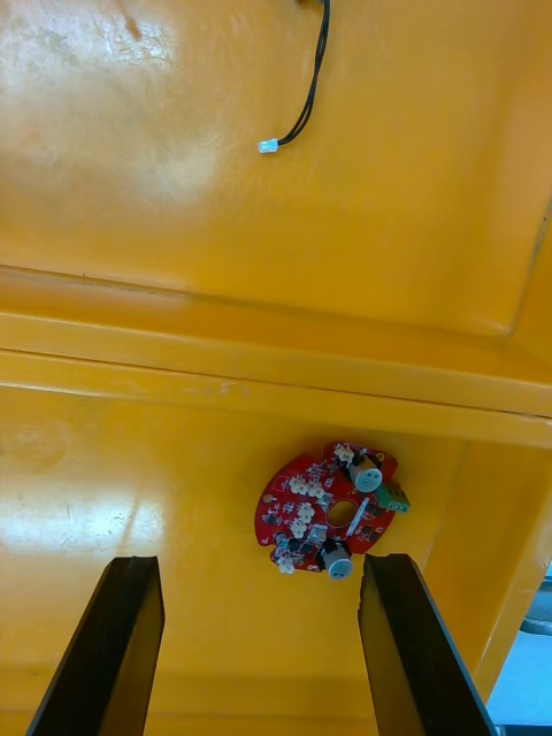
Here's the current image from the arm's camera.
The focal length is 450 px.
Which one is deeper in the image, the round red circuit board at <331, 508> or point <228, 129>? In terms of distance to the camera, between point <228, 129> and the round red circuit board at <331, 508> the larger belongs to the round red circuit board at <331, 508>.
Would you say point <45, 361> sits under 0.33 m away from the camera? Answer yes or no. yes
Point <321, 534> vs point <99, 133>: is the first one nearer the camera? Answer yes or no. no
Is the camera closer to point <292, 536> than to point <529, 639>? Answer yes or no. yes
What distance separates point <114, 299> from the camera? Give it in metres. Point <114, 299> is at a depth of 0.205 m.
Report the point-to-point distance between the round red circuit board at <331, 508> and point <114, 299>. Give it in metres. The round red circuit board at <331, 508> and point <114, 299> sit about 0.174 m from each other.
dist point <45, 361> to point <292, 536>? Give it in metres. Point <45, 361> and point <292, 536> are 0.175 m apart.
